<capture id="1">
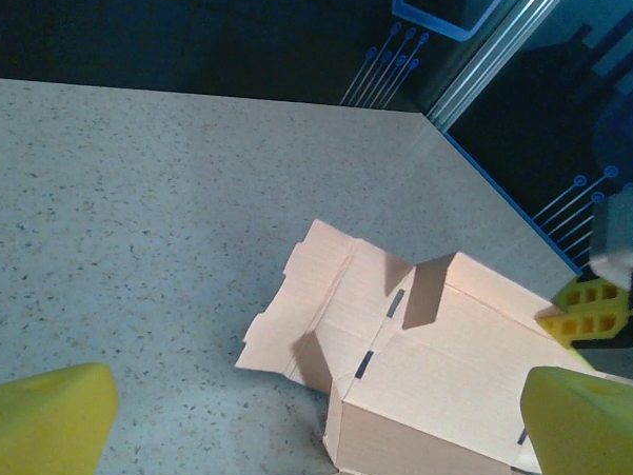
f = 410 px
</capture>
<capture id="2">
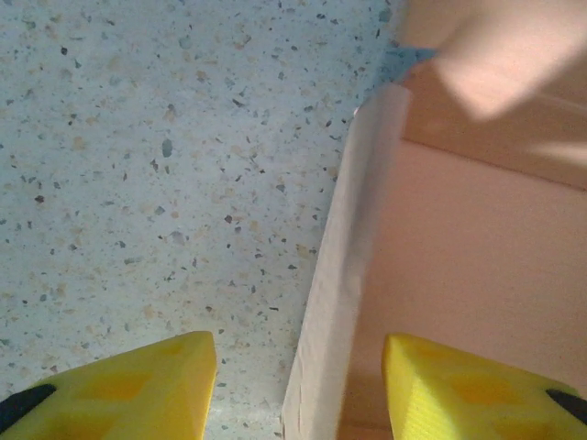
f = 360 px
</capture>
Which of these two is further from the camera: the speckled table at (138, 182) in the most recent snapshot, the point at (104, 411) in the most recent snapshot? Farther: the speckled table at (138, 182) in the most recent snapshot
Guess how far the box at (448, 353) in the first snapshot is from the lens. Close to 27.4 cm.
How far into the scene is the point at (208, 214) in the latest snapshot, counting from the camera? 11.6 cm or so.
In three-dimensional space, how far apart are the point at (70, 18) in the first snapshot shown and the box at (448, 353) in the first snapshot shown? Somewhere around 37.4 cm.
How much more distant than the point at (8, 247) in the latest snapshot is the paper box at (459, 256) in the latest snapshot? Roughly 2.0 cm.
